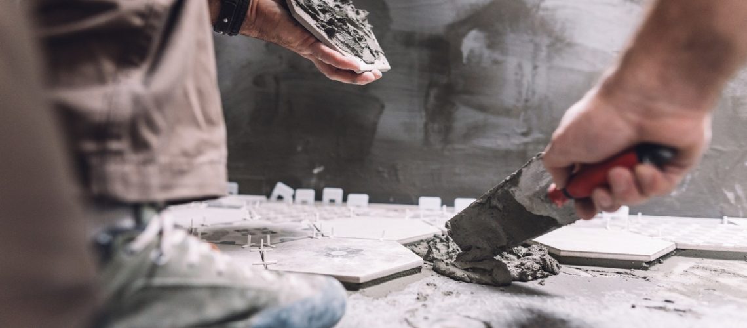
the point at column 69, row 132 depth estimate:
0.227 meters
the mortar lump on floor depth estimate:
0.480 meters
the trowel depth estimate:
0.428 meters
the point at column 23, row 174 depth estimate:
0.204 meters
